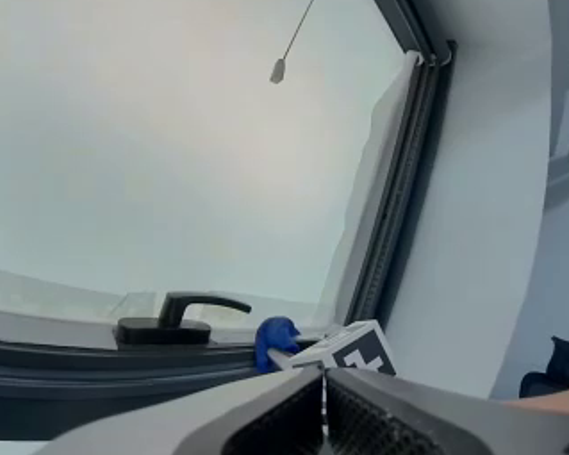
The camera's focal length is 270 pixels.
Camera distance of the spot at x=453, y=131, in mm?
~545 millimetres
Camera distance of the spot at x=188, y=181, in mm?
~323 millimetres
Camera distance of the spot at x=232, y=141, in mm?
~351 millimetres
